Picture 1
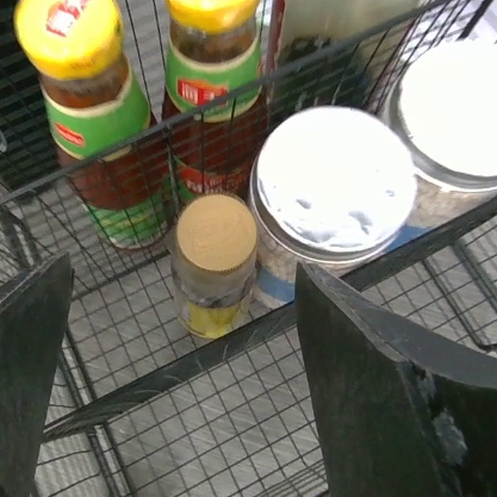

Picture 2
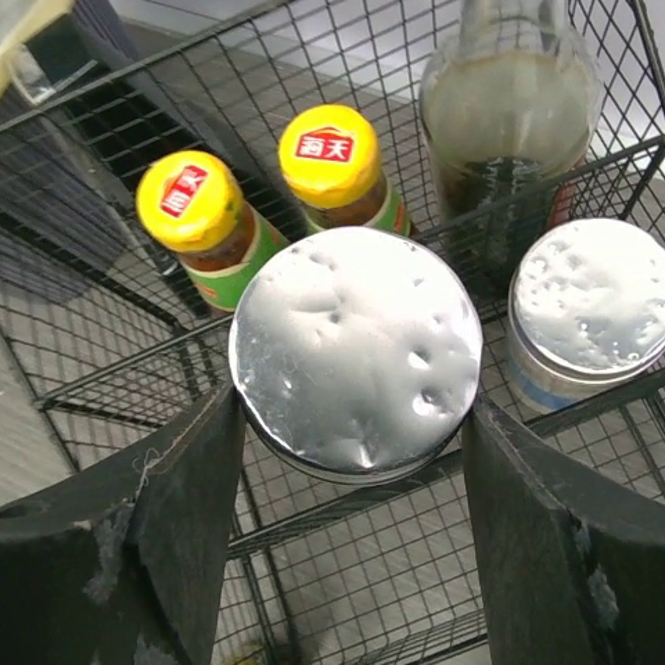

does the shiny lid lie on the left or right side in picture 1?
right
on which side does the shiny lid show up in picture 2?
left
